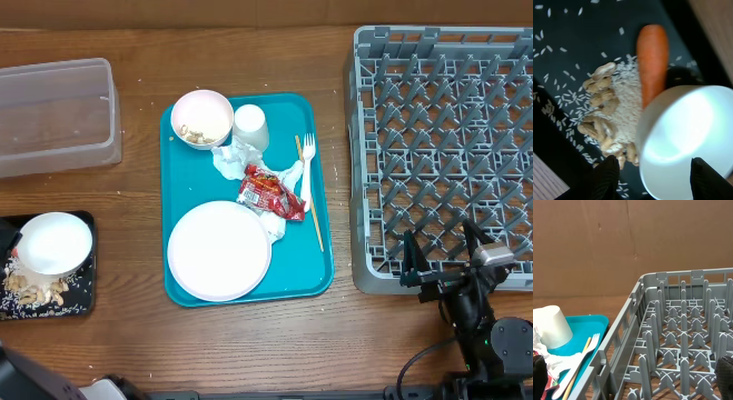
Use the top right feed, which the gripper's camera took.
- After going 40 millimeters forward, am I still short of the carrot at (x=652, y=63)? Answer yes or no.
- yes
